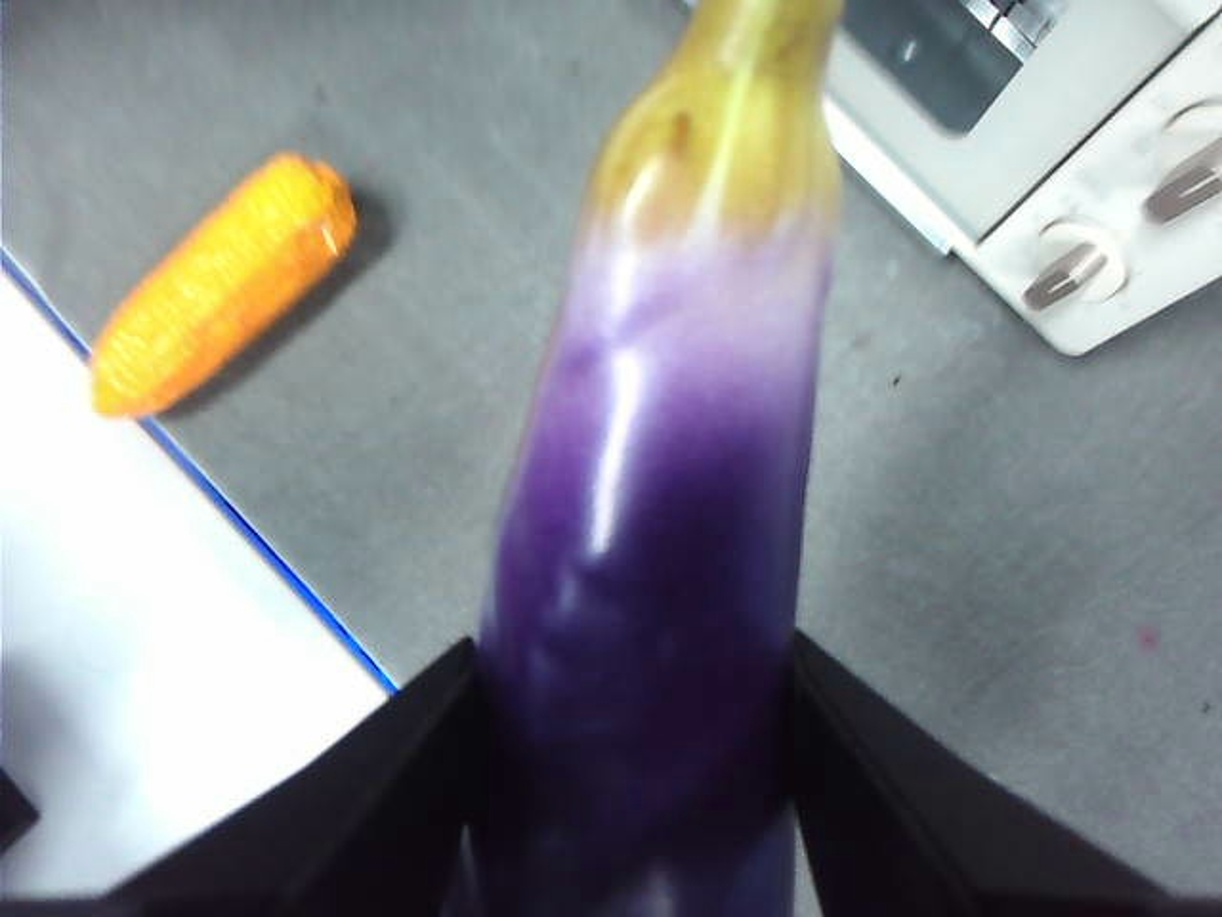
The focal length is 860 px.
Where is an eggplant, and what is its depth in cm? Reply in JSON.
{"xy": [638, 621], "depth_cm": 9.5}
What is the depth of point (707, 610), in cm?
9.7
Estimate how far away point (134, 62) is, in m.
0.41
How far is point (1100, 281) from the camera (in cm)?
33.1
